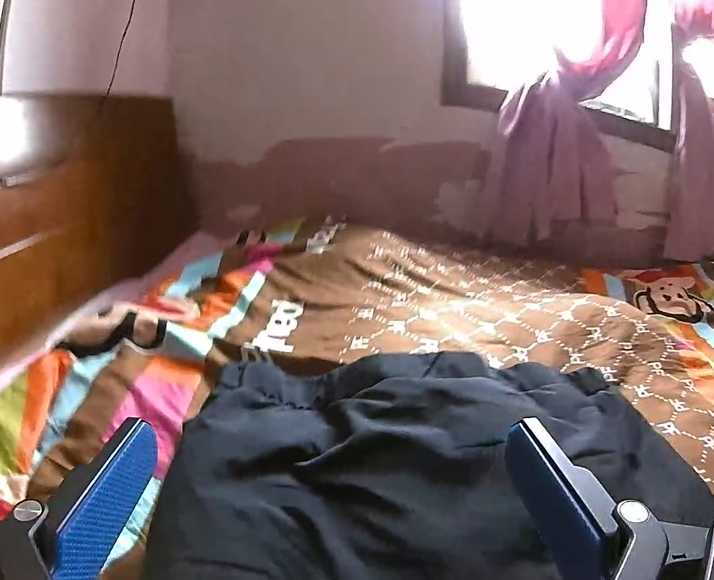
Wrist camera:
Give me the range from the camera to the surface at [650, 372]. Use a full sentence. The distance between the lens and the surface at [650, 372] is 0.552 meters.
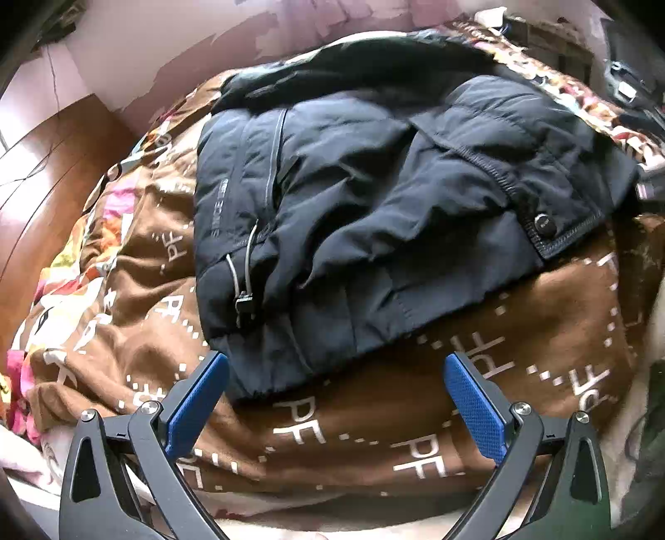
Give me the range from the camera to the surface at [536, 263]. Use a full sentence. The distance between the lens and the surface at [536, 263] is 0.100 meters.
